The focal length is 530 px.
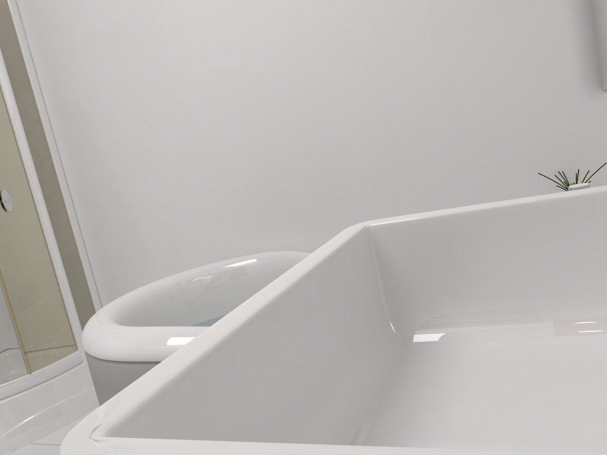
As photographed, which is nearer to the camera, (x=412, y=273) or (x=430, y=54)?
(x=412, y=273)

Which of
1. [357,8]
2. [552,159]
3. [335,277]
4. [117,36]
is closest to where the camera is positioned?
[335,277]

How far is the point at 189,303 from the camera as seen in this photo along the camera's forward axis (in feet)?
7.33

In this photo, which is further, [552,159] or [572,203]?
[552,159]

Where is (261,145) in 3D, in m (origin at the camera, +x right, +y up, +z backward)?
(-0.19, 0.37, -2.34)

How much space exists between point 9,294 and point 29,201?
1.50 feet

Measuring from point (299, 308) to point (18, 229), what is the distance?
7.69 feet

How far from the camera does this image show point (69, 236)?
2.76m

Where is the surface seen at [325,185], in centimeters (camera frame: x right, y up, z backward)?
(10, 18, -227)

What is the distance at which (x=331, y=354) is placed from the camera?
0.64m

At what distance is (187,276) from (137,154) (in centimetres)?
75

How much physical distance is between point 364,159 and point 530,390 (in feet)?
5.31

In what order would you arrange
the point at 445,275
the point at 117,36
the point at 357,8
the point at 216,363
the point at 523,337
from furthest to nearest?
the point at 117,36 > the point at 357,8 > the point at 445,275 > the point at 523,337 > the point at 216,363

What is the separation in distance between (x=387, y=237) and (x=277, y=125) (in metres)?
1.54

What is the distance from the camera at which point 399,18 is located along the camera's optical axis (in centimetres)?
200

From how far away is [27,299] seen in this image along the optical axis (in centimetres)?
250

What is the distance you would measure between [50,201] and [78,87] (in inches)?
23.4

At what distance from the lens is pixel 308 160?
7.45 ft

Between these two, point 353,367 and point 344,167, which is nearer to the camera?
point 353,367

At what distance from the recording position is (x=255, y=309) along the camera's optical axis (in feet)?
1.66

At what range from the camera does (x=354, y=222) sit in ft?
7.39

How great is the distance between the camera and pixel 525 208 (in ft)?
2.47

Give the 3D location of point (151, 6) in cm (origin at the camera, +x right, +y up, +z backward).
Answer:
(-69, 101, -239)
